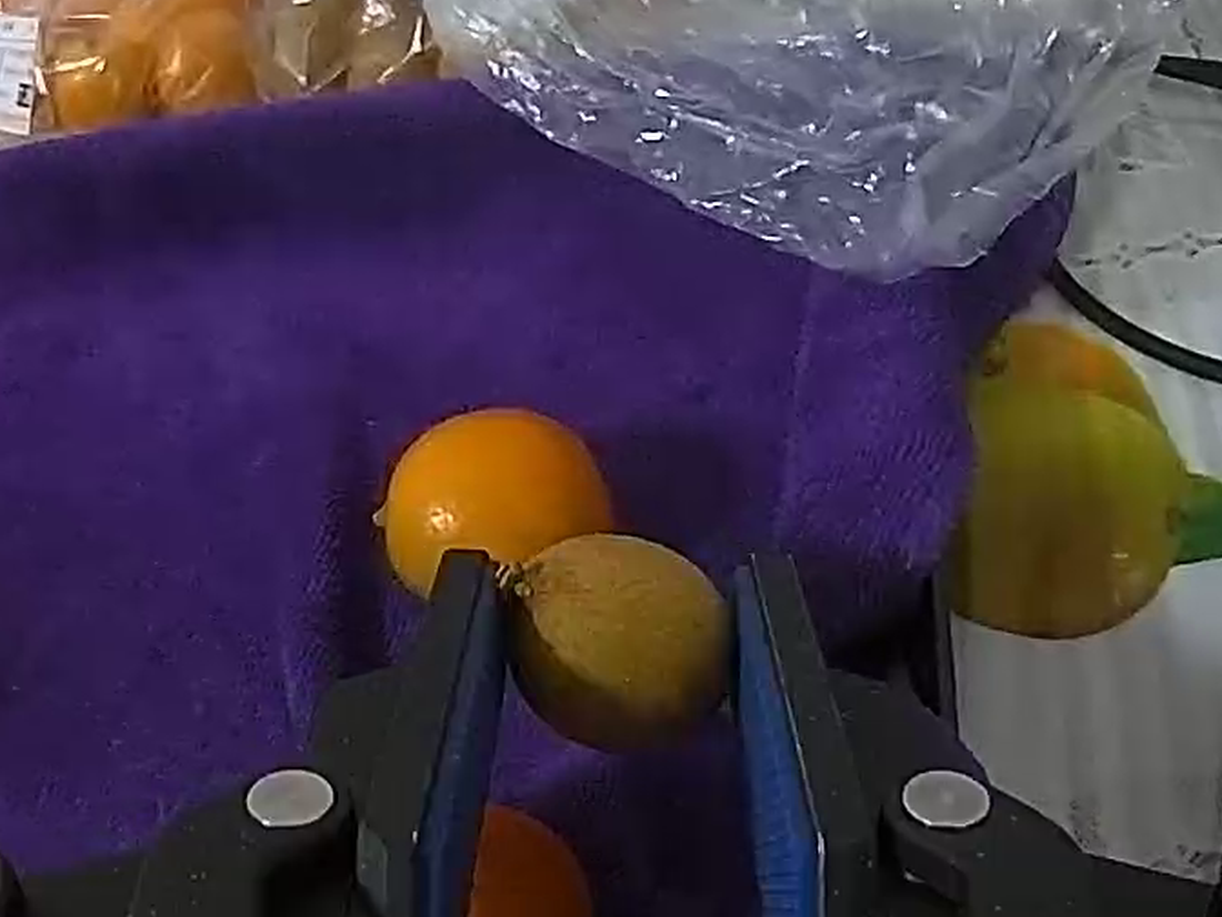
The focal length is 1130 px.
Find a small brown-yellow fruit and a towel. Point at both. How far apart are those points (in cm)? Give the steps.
Small brown-yellow fruit: at (619, 626), depth ≈ 11.0 cm
Towel: at (84, 406), depth ≈ 22.8 cm
Gap in the image plane ≈ 11.8 cm
Depth gap = 22.8 - 11.0 = 11.8 cm
Straight-line distance = √(gap in the image plane² + depth gap²) = √(11.8² + 11.8²) = 16.7 cm
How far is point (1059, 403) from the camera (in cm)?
18.9
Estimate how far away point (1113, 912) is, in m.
0.069
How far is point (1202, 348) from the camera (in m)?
0.189
